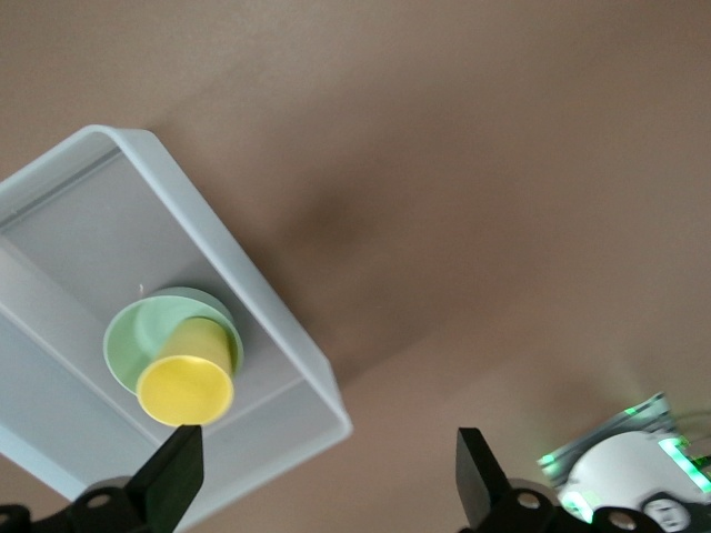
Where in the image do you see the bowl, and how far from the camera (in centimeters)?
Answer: (133,340), 43.6 centimeters
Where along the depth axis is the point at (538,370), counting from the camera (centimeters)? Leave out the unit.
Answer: 53.9
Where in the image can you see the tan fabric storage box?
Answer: Can't see any tan fabric storage box
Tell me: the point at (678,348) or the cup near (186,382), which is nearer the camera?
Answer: cup near (186,382)
